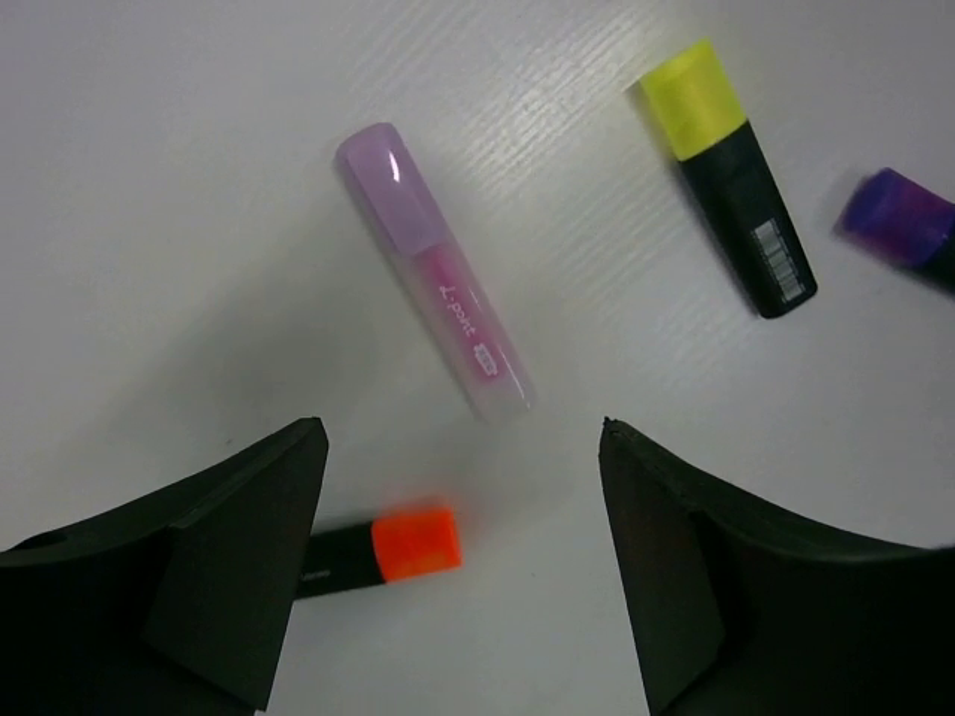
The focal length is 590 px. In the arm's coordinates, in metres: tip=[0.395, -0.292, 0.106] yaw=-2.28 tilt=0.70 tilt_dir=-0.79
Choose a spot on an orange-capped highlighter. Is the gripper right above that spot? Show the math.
Orange-capped highlighter: at (403, 545)
Where the gripper would land: (452, 369)
Offset right in the image ~ -0.022 m
Offset up in the image ~ -0.070 m
Image right, in the arm's axes = (cos(yaw), sin(yaw)) = (cos(-2.28), sin(-2.28)) = (-0.651, -0.759)
Image up, in the arm's axes = (-sin(yaw), cos(yaw)) = (0.759, -0.651)
Move = offset right * image right + offset up * image up = -0.022 * (-0.651, -0.759) + (-0.070) * (0.759, -0.651) = (-0.039, 0.062) m
Target = tip + move = (0.395, -0.292) + (-0.039, 0.062) = (0.356, -0.230) m
Distance to move = sqrt((-0.039)**2 + 0.062**2) = 0.073 m
Lined up (within 0.02 m)? 0.073 >= 0.02, so no
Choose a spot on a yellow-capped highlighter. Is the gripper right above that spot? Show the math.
Yellow-capped highlighter: at (697, 111)
Where the gripper would land: (452, 369)
Offset right in the image ~ 0.086 m
Offset up in the image ~ 0.092 m
Image right, in the arm's axes = (cos(yaw), sin(yaw)) = (cos(-2.28), sin(-2.28)) = (-0.651, -0.759)
Image up, in the arm's axes = (-sin(yaw), cos(yaw)) = (0.759, -0.651)
Move = offset right * image right + offset up * image up = 0.086 * (-0.651, -0.759) + 0.092 * (0.759, -0.651) = (0.014, -0.125) m
Target = tip + move = (0.395, -0.292) + (0.014, -0.125) = (0.409, -0.417) m
Distance to move = sqrt(0.014**2 + (-0.125)**2) = 0.126 m
Lined up (within 0.02 m)? 0.126 >= 0.02, so no
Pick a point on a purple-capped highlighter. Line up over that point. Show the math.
Purple-capped highlighter: at (382, 178)
Where the gripper would land: (452, 369)
Offset right in the image ~ -0.022 m
Offset up in the image ~ 0.070 m
Image right, in the arm's axes = (cos(yaw), sin(yaw)) = (cos(-2.28), sin(-2.28)) = (-0.651, -0.759)
Image up, in the arm's axes = (-sin(yaw), cos(yaw)) = (0.759, -0.651)
Move = offset right * image right + offset up * image up = -0.022 * (-0.651, -0.759) + 0.070 * (0.759, -0.651) = (0.067, -0.029) m
Target = tip + move = (0.395, -0.292) + (0.067, -0.029) = (0.462, -0.321) m
Distance to move = sqrt(0.067**2 + (-0.029)**2) = 0.073 m
Lined up to begin with (within 0.02 m)? 0.073 >= 0.02, so no
